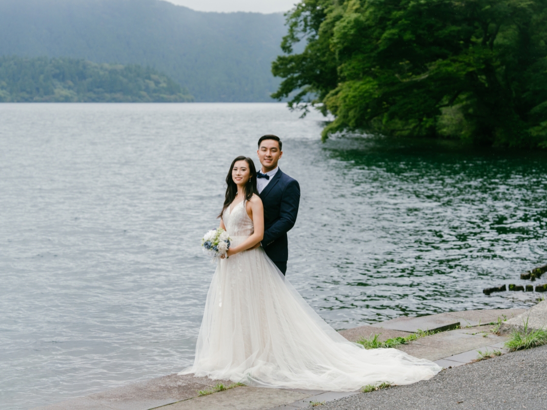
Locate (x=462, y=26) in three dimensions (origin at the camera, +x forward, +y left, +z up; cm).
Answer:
(4231, -1296, 1227)

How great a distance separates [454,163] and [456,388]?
32318 mm

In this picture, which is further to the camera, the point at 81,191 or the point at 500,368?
the point at 81,191

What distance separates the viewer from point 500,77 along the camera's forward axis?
45555 millimetres

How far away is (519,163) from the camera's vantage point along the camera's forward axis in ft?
117

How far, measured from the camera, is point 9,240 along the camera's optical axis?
59.8 feet

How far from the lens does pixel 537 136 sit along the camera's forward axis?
141 feet

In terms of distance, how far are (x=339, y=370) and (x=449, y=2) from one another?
40.5m

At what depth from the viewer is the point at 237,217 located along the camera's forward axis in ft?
20.2

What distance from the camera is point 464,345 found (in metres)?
6.99

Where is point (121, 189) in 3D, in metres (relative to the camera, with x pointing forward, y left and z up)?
(29.69, 7.34, 0.75)

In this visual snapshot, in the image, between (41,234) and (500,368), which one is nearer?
(500,368)

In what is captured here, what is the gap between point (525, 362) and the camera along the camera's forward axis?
5.73m

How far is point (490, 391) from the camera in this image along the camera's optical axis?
5124mm

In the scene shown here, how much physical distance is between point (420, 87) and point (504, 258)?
3200cm

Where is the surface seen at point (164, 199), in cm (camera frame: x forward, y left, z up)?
(2663, 470, 23)

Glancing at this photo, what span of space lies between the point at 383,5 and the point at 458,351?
1511 inches

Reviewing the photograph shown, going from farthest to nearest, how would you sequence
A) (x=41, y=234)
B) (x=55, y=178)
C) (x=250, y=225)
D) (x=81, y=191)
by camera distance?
(x=55, y=178) > (x=81, y=191) > (x=41, y=234) > (x=250, y=225)

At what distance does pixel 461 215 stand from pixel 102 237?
38.6ft

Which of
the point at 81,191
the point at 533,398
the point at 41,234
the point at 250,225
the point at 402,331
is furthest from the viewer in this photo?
the point at 81,191

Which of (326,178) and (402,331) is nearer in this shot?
(402,331)

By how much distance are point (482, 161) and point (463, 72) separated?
7.66 metres

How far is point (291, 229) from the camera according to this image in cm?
1937
